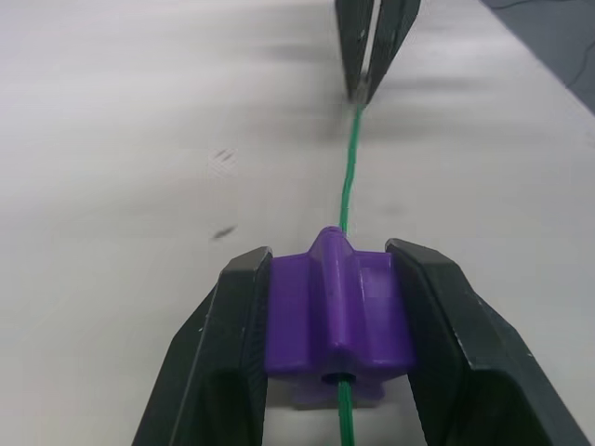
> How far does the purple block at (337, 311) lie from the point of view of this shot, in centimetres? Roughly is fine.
Approximately 7 cm
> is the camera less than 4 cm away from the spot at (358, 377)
No
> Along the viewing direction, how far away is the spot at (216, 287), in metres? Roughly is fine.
Approximately 0.08 m
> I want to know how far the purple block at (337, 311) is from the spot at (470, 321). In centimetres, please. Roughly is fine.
Approximately 2 cm
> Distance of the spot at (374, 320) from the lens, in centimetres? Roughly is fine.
Approximately 8 cm
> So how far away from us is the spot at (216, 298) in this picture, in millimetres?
Approximately 69 mm
